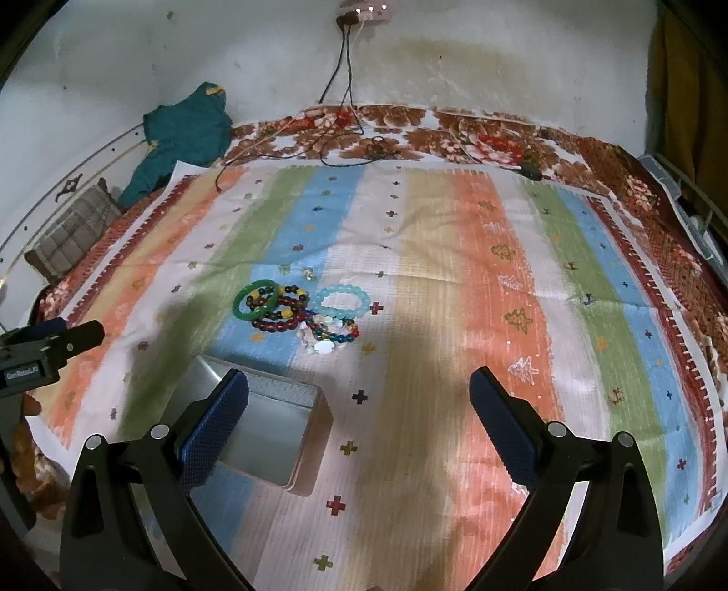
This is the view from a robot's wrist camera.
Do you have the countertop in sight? Nope.
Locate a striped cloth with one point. [501, 273]
